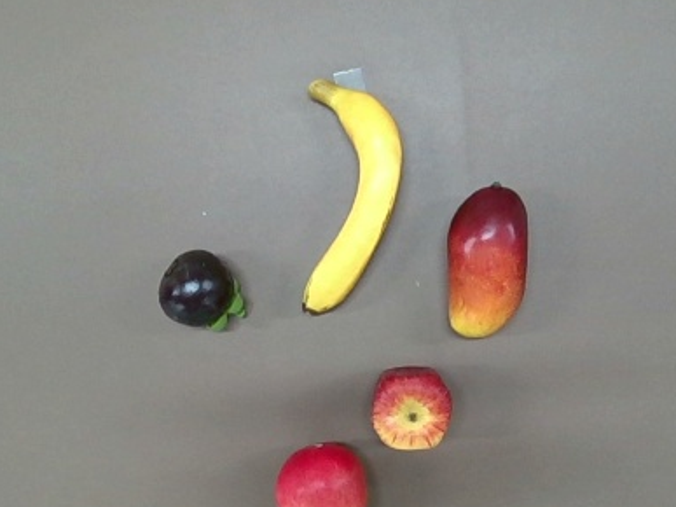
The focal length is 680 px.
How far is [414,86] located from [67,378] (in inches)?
15.61

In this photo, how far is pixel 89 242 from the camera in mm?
597

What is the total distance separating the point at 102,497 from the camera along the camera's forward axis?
610mm

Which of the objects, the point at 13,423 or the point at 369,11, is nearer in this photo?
the point at 369,11

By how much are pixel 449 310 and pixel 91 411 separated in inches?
13.06

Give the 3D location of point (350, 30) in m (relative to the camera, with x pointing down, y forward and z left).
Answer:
(-0.182, 0.567, -0.011)

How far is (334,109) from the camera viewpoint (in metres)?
0.559

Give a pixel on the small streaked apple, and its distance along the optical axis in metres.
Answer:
(409, 408), 0.520 metres

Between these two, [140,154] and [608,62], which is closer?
[608,62]

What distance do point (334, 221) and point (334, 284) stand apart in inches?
2.38

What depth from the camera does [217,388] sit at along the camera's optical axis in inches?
23.44

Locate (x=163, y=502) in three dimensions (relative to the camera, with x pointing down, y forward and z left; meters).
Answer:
(0.226, 0.605, 0.158)

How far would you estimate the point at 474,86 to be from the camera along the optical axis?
561 mm

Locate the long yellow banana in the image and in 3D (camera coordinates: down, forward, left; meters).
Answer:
[364, 198], at (-0.043, 0.541, -0.021)

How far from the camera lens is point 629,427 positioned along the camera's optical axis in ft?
1.851

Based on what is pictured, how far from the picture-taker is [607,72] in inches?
21.70

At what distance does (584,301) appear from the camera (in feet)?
1.845

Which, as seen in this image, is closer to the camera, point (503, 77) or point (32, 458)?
point (503, 77)

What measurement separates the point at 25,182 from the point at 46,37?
12.4 centimetres
